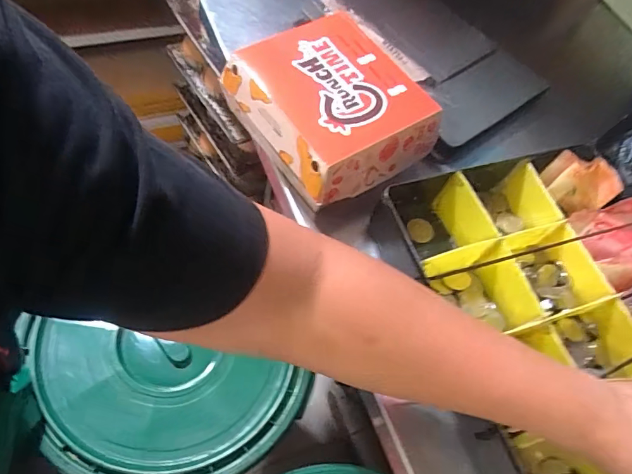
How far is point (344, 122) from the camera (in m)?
0.404
